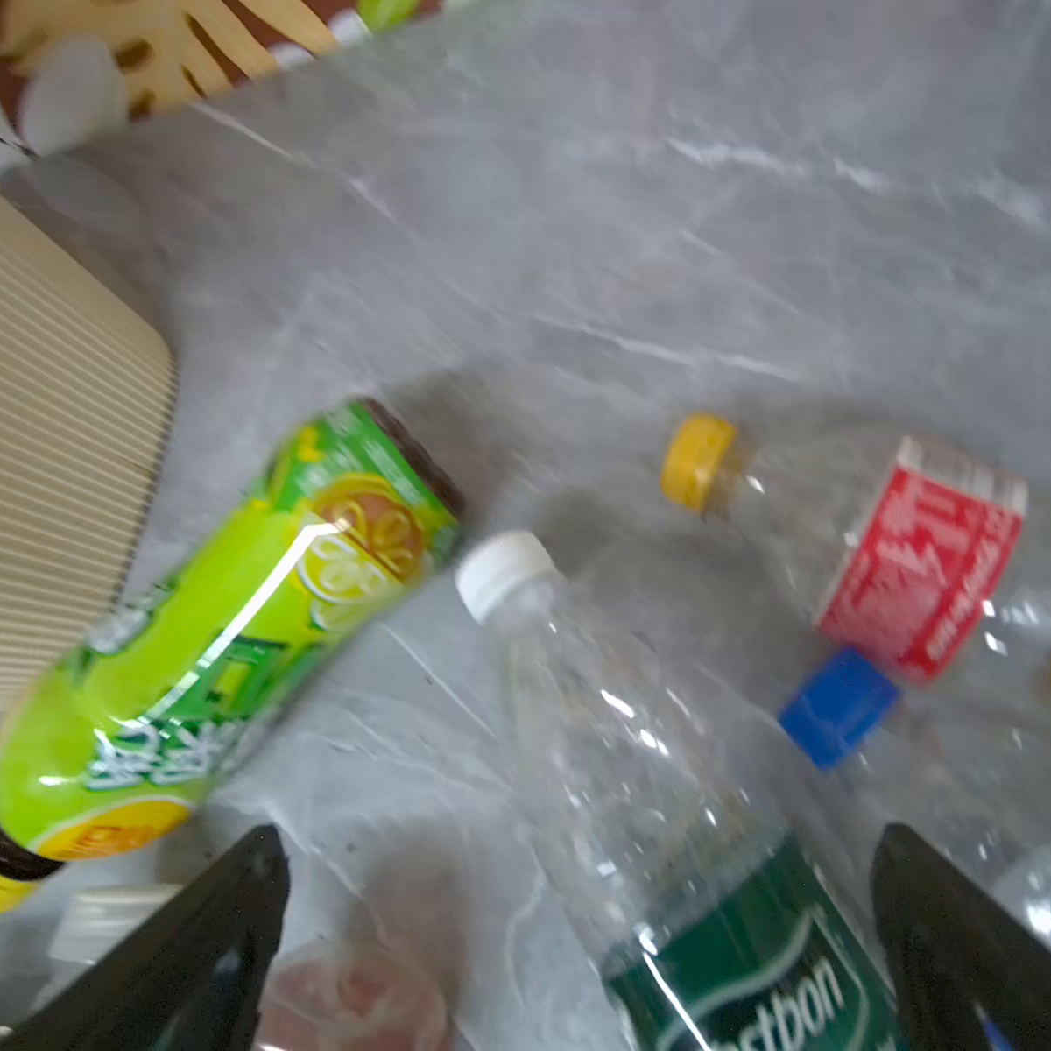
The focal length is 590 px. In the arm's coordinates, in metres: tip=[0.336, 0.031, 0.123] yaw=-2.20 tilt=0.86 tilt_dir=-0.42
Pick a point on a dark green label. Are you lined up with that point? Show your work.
Dark green label: at (763, 979)
Going straight down, the gripper lands at: (653, 814)
Gap right in the image: about 0.030 m
Gap up in the image: about -0.025 m
Image right, in the arm's axes = (cos(yaw), sin(yaw)) = (cos(-2.20), sin(-2.20)) = (-0.589, -0.808)
Image up, in the arm's axes = (-sin(yaw), cos(yaw)) = (0.808, -0.589)
Move = gap right * image right + gap up * image up = 0.030 * (-0.589, -0.808) + (-0.025) * (0.808, -0.589) = (-0.038, -0.010) m
Goal = tip + move = (0.336, 0.031) + (-0.038, -0.010) = (0.298, 0.021) m
Length of the move = sqrt((-0.038)^2 + (-0.010)^2) = 0.039 m
Lined up (within 0.02 m)? 0.039 >= 0.02, so no
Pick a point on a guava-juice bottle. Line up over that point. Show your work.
Guava-juice bottle: at (127, 728)
Going straight down, the gripper lands at: (653, 814)
Gap right in the image: about -0.155 m
Gap up in the image: about 0.022 m
Image right, in the arm's axes = (cos(yaw), sin(yaw)) = (cos(-2.20), sin(-2.20)) = (-0.589, -0.808)
Image up, in the arm's axes = (-sin(yaw), cos(yaw)) = (0.808, -0.589)
Move = gap right * image right + gap up * image up = -0.155 * (-0.589, -0.808) + 0.022 * (0.808, -0.589) = (0.109, 0.112) m
Goal = tip + move = (0.336, 0.031) + (0.109, 0.112) = (0.445, 0.143) m
Length of the move = sqrt(0.109^2 + 0.112^2) = 0.156 m
Already lined up (within 0.02 m)? 0.156 >= 0.02, so no
